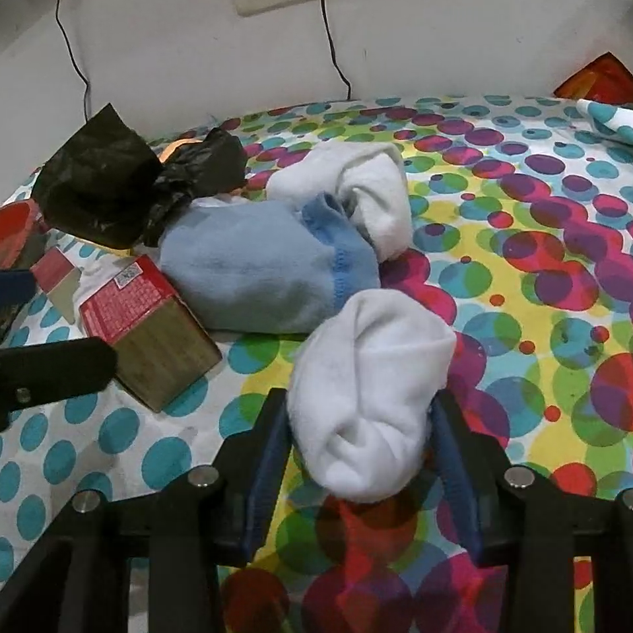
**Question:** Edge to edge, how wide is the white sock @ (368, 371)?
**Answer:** ~0.038 m.

